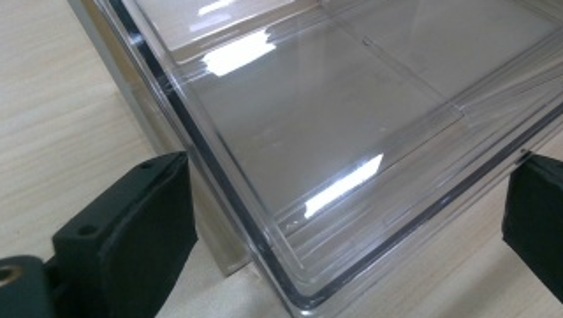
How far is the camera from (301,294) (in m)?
0.070

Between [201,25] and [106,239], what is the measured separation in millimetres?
203

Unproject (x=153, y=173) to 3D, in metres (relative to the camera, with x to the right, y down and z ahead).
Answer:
(-0.027, 0.003, 0.084)

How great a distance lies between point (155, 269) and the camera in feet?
0.258

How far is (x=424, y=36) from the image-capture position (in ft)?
0.752

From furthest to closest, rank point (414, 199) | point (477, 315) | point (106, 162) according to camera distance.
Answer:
point (106, 162), point (414, 199), point (477, 315)

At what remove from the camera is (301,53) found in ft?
0.740

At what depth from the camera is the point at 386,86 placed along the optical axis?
0.678 ft

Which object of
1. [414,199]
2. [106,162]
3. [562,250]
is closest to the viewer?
[562,250]

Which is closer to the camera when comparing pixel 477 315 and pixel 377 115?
pixel 477 315

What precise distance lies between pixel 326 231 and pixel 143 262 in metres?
0.100

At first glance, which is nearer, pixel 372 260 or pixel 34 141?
pixel 372 260

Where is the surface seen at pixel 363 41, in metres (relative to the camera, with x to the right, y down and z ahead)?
(0.051, -0.073, 0.229)

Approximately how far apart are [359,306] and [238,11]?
0.194 metres

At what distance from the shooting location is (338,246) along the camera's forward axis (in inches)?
6.25

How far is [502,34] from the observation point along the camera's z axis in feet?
0.744

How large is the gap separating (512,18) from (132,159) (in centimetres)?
24.6

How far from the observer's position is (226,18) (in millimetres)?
246

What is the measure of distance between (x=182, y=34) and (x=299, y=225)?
146 millimetres

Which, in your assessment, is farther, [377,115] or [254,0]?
[254,0]

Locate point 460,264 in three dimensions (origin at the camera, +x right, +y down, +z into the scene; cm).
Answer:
(7.3, 4.3, 15.1)

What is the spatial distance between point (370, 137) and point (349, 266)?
0.123 metres

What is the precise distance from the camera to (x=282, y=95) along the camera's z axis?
0.207 meters
